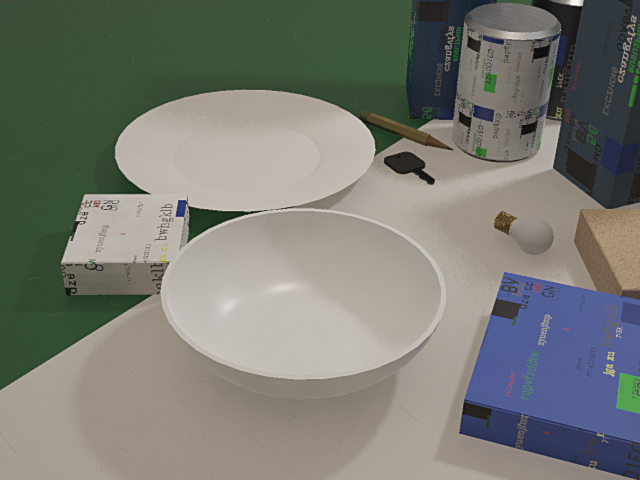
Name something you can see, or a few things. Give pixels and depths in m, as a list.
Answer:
- plate (245,150): 0.734 m
- box (124,243): 0.580 m

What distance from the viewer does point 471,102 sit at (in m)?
0.715

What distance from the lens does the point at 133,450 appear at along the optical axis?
468 millimetres

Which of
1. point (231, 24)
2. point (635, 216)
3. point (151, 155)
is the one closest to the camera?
point (635, 216)

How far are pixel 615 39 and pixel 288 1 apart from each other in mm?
508

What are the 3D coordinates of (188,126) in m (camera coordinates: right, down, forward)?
(-0.111, -0.096, 0.761)

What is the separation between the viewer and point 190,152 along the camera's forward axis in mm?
730

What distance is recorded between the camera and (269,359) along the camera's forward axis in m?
0.522

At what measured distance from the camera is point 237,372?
0.455 meters

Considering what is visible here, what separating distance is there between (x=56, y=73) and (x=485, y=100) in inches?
16.48

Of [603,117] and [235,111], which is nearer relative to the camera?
[603,117]

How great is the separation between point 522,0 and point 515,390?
0.711 meters

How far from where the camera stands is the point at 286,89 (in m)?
0.847

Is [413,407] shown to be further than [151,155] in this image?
No

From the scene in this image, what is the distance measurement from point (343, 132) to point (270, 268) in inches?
8.16

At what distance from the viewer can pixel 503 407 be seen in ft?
1.525

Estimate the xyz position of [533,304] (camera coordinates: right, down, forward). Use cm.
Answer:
(12.7, 3.8, 53.8)

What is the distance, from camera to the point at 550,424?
458 mm
